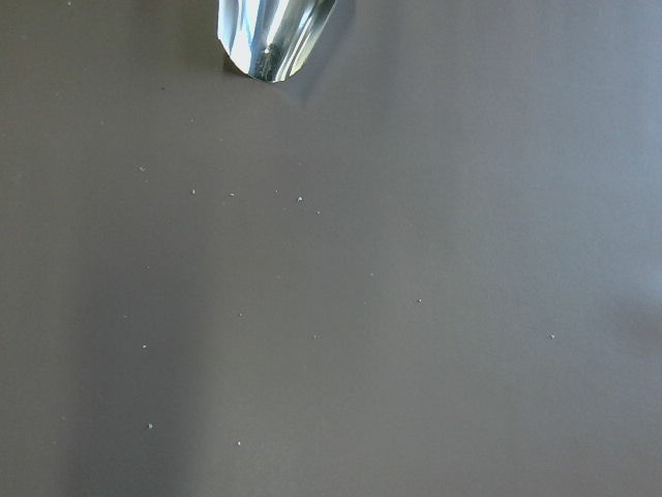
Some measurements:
[INFO] the surface at (640,128) depth estimate: 40.1 cm.
[INFO] the surface at (447,427) depth estimate: 37.2 cm.
[INFO] the surface at (377,317) camera range: 37.4 cm.
[INFO] the surface at (593,284) distance from viewpoint: 38.9 cm.
[INFO] foreground pick, the surface at (43,407) vs the surface at (629,80): The surface at (43,407).
[INFO] the surface at (441,172) distance to camera: 38.6 cm.
